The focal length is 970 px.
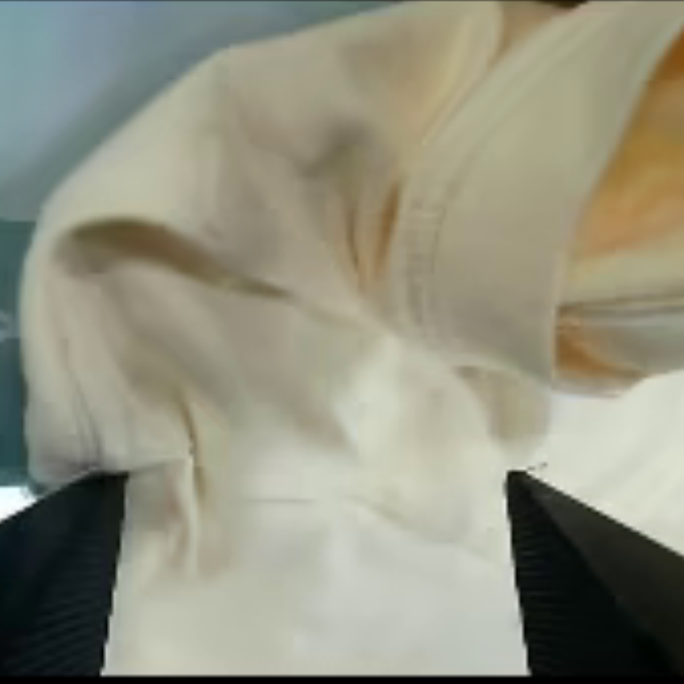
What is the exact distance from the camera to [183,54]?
0.154 metres

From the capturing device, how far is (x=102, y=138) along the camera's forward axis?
0.494 ft

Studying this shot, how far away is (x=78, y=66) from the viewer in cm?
14.4

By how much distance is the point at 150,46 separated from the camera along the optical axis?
150 mm

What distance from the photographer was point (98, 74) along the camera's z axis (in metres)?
0.146

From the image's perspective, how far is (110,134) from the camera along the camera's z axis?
151 mm

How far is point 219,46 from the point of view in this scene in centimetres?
15.7

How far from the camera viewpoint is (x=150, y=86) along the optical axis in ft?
0.500

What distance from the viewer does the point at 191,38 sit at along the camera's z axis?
154mm
